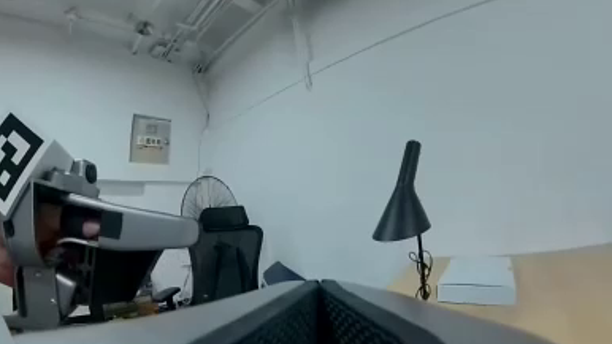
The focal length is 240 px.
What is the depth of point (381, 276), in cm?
139.0
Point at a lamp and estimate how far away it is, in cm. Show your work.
Location: (403, 221)
Edges: (381, 220), (428, 220)
Size in pixels = 428 - 381 = 47 px
True size ≈ 11.2 cm
Distance = focal length · true size / size in pixels = 240 · 11.2 / 47 = 57.2 cm
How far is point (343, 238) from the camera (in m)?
1.580
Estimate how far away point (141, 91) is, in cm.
233.8
